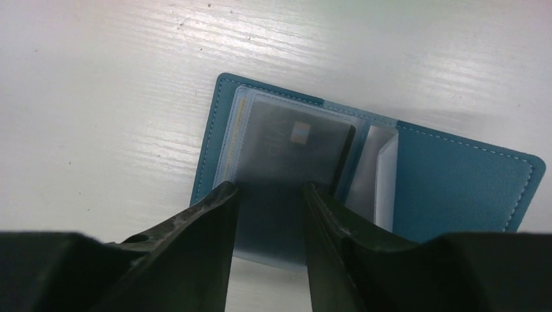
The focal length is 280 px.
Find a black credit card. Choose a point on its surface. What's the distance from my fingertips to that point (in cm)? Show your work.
Where the fingertips would meet: at (269, 189), depth ≈ 14.9 cm
Black credit card: at (295, 147), depth ≈ 15.1 cm
Ahead = object depth - fingertip depth = 15.1 - 14.9 = 0.2 cm
Right of the fingertips ≈ 1.4 cm
Down from the fingertips ≈ -2.2 cm
Distance = √(ahead² + right² + down²) = √(0.2² + 1.4² + (-2.2)²) = 2.6 cm
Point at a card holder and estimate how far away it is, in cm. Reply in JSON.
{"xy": [465, 182], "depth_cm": 15.4}
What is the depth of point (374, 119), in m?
0.15
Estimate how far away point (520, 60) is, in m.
0.15
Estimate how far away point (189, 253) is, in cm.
6.2
